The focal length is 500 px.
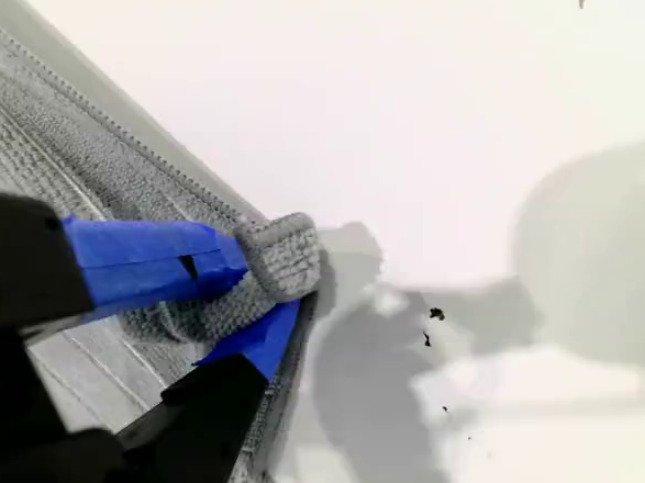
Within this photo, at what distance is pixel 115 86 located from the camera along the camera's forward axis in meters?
0.162

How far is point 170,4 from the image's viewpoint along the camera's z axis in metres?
0.145

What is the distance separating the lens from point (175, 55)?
150mm

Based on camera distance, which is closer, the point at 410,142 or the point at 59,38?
the point at 410,142

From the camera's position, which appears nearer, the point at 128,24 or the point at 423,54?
the point at 423,54

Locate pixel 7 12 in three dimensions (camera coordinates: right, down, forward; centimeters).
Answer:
(-10.6, -7.7, 16.8)

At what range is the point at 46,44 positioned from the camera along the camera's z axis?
166 millimetres

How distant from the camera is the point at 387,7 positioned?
0.399 ft

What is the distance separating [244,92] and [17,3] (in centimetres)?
8.8

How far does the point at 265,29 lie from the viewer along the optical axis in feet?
0.447

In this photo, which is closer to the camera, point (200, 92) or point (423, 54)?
point (423, 54)

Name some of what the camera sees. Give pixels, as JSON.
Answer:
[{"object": "towel", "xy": [52, 138]}]

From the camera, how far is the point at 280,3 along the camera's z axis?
132 millimetres

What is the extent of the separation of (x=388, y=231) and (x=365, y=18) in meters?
0.056

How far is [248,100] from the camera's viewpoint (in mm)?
146

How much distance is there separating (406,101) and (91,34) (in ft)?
0.342

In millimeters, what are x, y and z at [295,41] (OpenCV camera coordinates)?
(-7, -54, 134)

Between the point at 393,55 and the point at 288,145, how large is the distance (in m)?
0.039
